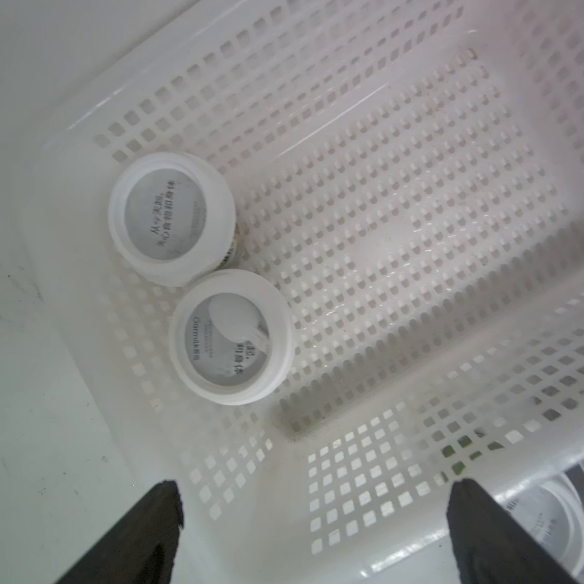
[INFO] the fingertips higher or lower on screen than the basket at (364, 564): higher
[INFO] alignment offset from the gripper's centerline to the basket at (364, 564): right: 2 centimetres and down: 9 centimetres
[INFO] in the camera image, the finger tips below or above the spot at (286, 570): above
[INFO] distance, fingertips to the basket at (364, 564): 10 centimetres
